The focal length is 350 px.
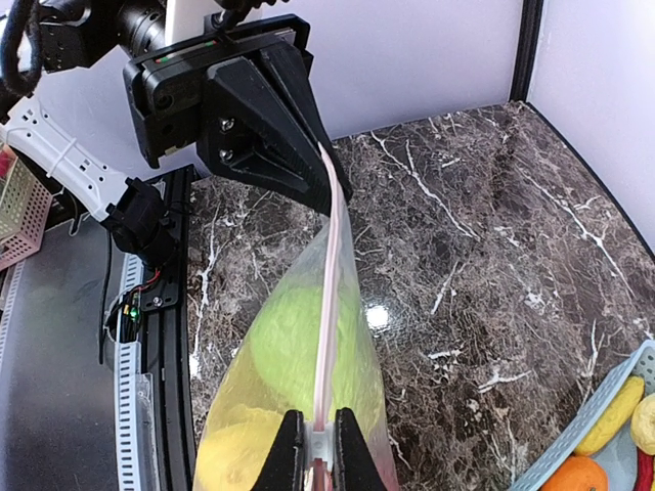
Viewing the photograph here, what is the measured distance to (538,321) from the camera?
37.2 cm

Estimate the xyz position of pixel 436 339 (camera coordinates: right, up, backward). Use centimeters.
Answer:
(14.1, -11.0, -39.1)

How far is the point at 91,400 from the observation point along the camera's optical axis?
41.0cm

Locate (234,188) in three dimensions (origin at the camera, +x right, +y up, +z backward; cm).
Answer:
(-14.5, 10.0, -59.5)

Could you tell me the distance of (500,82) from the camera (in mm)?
629

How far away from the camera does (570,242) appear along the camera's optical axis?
0.420 metres

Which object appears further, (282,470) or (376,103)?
(376,103)

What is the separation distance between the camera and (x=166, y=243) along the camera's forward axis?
0.496 metres

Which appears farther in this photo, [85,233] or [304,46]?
[85,233]

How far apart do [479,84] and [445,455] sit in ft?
2.212

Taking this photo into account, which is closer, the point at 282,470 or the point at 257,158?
the point at 282,470

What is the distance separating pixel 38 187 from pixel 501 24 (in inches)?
42.20

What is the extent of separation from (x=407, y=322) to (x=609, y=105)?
497 millimetres

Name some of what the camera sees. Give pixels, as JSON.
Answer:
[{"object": "zipper", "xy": [330, 307]}]

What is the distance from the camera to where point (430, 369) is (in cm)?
37.2

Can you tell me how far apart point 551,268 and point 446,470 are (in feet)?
0.966

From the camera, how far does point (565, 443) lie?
250 mm

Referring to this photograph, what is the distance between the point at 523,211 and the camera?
46.5 cm
